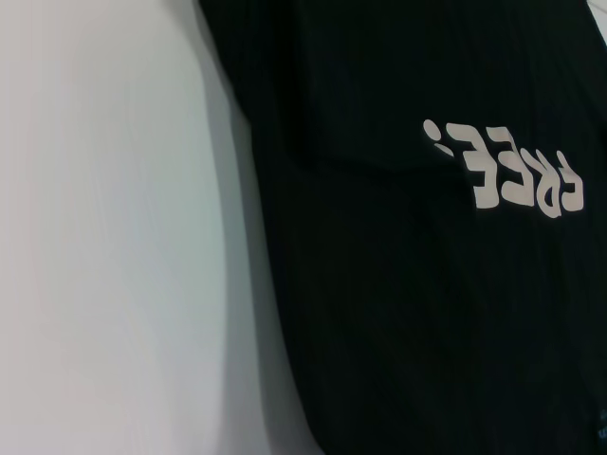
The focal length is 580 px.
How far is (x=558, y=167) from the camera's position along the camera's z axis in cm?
40.8

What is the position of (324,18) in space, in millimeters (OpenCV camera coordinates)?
(14, -106, 290)

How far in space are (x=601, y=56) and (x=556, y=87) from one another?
0.463ft

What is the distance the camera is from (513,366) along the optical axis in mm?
290

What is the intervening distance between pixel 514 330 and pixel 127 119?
8.56 inches

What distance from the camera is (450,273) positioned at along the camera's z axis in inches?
10.98

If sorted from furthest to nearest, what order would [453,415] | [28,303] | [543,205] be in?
[543,205] → [453,415] → [28,303]

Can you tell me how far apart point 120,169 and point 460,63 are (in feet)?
0.838

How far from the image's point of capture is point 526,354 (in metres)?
0.302

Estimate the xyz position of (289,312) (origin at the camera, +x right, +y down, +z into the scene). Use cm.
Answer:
(-0.3, 3.0, 21.3)

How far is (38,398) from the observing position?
15.4 cm

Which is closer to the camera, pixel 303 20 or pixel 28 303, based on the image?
pixel 28 303

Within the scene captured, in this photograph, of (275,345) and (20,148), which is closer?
(20,148)

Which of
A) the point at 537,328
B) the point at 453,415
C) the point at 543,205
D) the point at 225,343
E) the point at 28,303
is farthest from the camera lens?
the point at 543,205

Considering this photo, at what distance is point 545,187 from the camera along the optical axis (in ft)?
1.258

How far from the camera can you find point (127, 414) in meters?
0.168

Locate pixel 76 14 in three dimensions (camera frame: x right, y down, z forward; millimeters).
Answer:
(-76, -75, 202)

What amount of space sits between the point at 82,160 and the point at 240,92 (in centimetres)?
7.8

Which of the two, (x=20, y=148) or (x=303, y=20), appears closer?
(x=20, y=148)

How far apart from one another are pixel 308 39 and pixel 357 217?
9.0cm

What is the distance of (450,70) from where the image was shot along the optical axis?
1.175 ft

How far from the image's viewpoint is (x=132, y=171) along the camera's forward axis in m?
0.195

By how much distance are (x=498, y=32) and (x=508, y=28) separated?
0.020 meters
